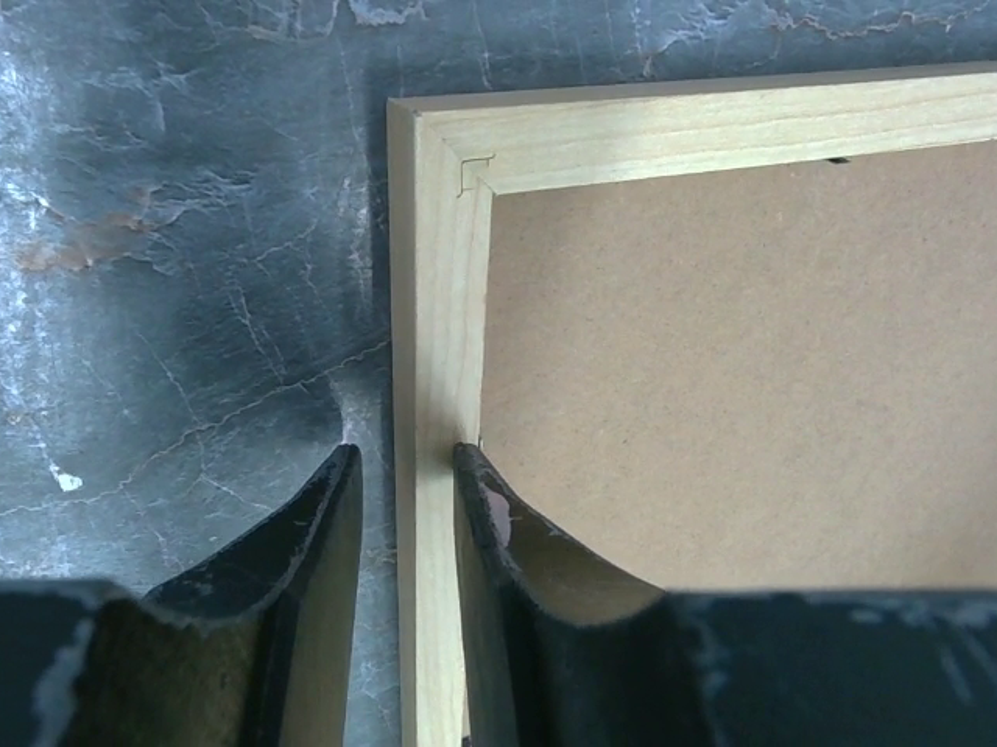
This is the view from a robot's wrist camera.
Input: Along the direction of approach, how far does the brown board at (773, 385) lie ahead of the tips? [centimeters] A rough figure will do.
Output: Approx. 4 cm.
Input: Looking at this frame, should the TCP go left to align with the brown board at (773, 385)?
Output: No.
